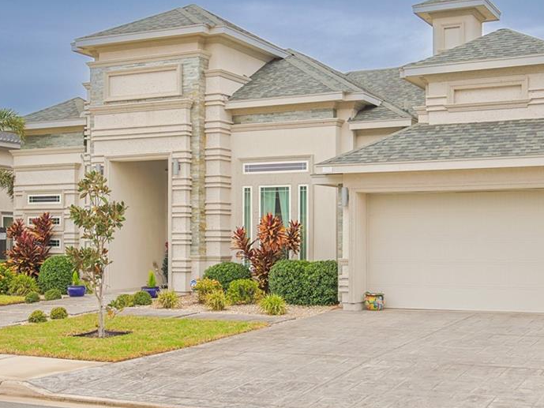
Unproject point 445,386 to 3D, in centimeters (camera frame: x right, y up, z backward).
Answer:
(226, -238, -1068)

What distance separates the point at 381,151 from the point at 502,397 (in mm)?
10065

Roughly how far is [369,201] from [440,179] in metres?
2.11

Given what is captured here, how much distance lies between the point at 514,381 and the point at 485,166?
24.9 feet

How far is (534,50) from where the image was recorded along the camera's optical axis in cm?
1905

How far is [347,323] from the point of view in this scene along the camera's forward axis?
17.0 m

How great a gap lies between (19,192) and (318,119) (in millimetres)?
11519

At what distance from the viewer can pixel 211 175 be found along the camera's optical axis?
76.6 ft

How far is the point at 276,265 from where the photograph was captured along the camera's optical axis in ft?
68.4

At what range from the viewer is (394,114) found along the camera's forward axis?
2217 cm

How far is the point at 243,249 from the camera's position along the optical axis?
22.1 m

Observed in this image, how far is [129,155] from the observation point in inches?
948

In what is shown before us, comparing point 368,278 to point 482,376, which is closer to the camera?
point 482,376

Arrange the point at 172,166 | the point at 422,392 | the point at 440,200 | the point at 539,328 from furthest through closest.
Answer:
the point at 172,166
the point at 440,200
the point at 539,328
the point at 422,392

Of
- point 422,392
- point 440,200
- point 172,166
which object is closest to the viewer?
point 422,392

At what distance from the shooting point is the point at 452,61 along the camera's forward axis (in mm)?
19584

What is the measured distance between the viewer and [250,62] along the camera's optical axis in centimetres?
2487

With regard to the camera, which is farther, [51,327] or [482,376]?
[51,327]

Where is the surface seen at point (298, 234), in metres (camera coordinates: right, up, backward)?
(0.69, -0.81, -21.82)

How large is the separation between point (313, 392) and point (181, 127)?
45.6 ft

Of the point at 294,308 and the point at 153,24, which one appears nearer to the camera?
the point at 294,308

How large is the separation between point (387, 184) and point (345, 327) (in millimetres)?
4191

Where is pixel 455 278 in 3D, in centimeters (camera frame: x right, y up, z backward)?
(426, -174, -1895)
